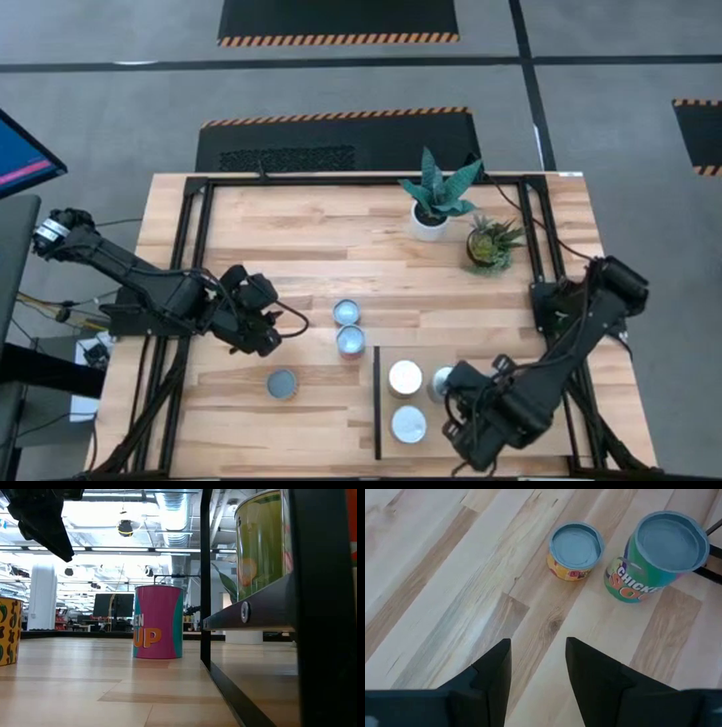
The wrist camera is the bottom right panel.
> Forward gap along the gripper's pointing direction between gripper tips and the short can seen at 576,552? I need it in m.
about 0.166 m
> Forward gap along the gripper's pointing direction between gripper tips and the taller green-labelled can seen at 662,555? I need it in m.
about 0.105 m
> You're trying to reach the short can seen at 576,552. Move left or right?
right
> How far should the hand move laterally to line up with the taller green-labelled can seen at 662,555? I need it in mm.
right by 122 mm
